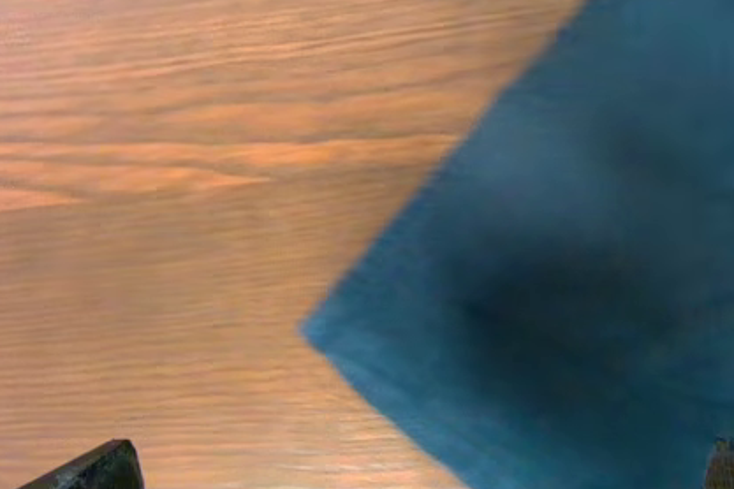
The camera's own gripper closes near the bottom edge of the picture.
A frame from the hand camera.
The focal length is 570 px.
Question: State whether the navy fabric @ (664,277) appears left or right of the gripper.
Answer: right

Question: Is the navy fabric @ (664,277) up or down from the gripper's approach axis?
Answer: down

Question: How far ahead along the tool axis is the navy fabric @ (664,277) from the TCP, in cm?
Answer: 15.5 centimetres

